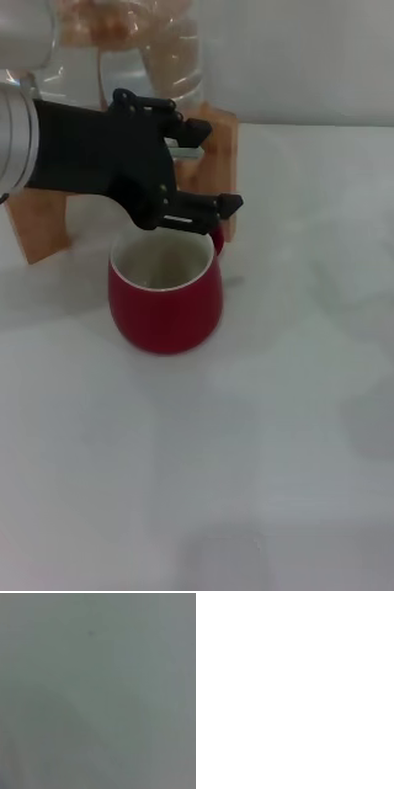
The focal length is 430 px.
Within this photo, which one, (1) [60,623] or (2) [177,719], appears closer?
(2) [177,719]

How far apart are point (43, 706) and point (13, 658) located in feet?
0.232

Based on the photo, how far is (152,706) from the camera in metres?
0.436

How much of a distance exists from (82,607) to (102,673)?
7.7 centimetres

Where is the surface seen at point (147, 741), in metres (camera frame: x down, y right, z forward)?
(0.051, 0.050, 0.438)

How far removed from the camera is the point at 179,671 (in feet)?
1.400

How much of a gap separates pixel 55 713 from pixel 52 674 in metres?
0.045

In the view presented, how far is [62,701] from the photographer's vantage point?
47.7 centimetres

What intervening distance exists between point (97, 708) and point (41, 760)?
91 millimetres

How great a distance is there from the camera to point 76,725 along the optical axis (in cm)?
46.9

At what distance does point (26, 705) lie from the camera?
496 mm

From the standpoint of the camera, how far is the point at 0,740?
0.510 meters

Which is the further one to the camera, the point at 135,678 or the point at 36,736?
the point at 36,736

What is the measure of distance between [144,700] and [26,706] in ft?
0.464

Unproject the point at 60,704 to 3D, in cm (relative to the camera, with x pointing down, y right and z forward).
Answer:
(1.5, -4.1, 47.8)

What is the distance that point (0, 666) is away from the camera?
513 mm

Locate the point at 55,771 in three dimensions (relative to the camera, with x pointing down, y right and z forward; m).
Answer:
(0.090, -0.048, 0.479)

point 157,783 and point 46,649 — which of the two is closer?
point 157,783

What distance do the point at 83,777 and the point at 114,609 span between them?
0.598 ft

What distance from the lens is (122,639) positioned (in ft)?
1.481

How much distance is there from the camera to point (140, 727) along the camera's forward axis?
441mm
